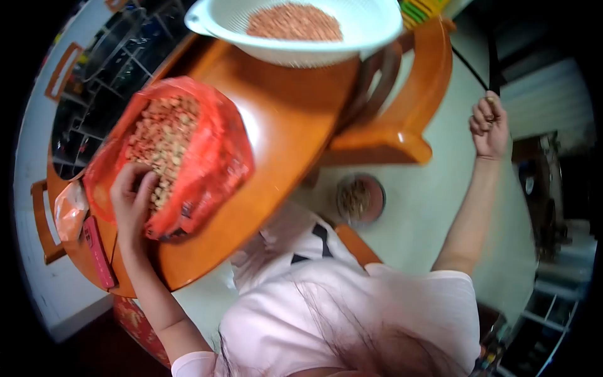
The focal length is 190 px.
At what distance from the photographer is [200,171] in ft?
0.671

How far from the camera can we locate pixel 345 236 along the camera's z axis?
0.615 metres

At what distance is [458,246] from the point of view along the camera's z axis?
0.260 m

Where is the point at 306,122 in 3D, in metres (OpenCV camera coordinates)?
(-0.002, -0.101, 0.270)

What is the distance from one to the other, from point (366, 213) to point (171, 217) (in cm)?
82.8

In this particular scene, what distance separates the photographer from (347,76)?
0.887 ft

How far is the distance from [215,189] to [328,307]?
0.698ft

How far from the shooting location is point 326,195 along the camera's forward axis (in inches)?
49.10

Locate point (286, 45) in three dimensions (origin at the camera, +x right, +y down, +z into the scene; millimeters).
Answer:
(-26, -177, 183)

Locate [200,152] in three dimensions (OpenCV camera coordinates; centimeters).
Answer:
(-13.2, -4.8, 20.7)

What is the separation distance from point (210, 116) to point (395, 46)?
45.3 cm

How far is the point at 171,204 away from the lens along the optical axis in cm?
20.7

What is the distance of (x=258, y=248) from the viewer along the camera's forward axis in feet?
1.782

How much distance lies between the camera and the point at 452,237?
0.280 metres

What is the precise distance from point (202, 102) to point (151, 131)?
0.452ft

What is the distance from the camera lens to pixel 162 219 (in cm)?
20.9
